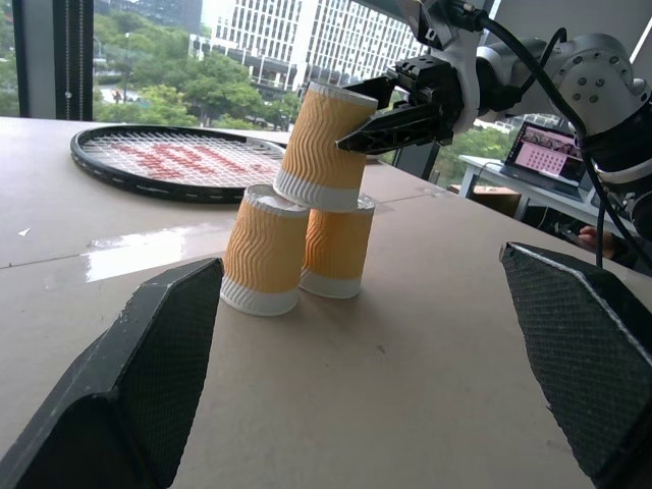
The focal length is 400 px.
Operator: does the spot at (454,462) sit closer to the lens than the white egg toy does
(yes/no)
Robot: No white egg toy in view.
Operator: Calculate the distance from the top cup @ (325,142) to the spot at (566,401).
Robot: 0.234 m.
